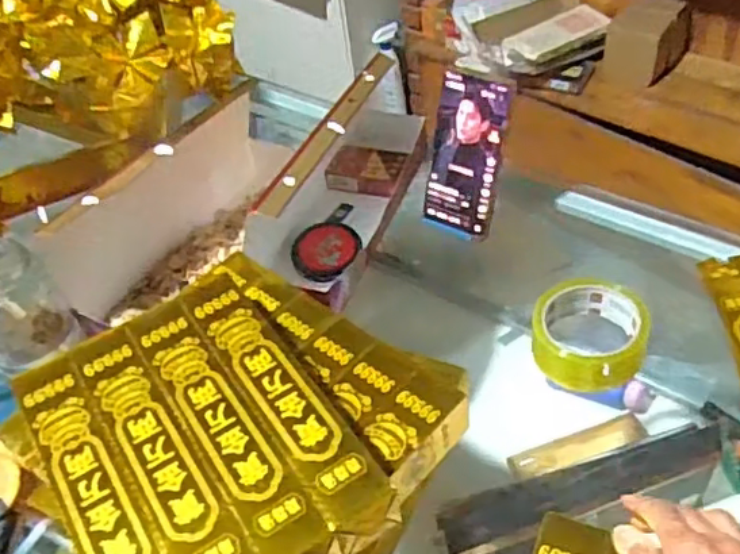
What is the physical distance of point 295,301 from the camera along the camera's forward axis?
605 mm

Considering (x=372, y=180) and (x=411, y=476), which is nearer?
(x=411, y=476)

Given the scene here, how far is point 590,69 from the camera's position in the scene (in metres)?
1.597

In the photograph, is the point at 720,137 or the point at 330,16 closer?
the point at 720,137

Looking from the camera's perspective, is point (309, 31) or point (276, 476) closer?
point (276, 476)

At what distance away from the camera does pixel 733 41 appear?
160.5cm

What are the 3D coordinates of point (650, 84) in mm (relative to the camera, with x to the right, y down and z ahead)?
(583, -402, 1585)

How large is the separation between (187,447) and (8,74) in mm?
390

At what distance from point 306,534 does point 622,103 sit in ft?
4.490

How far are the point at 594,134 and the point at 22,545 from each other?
1.398 m

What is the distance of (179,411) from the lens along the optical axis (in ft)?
1.635

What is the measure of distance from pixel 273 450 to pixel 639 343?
31.3 centimetres

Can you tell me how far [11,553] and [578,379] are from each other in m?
0.452

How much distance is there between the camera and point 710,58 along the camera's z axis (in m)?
1.618

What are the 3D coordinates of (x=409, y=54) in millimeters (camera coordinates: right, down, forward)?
(93, -528, 1824)

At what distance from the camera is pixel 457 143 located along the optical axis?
2.344 feet

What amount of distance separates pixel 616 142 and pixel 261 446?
4.381ft

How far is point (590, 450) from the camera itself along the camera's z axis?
83.6 centimetres

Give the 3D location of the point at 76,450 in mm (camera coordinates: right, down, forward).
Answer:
(-184, 109, 488)

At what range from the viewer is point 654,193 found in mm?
1592

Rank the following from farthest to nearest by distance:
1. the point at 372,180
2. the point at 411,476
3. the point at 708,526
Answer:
the point at 372,180
the point at 411,476
the point at 708,526

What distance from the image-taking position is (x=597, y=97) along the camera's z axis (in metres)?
1.590

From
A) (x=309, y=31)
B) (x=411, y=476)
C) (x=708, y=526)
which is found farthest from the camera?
(x=309, y=31)
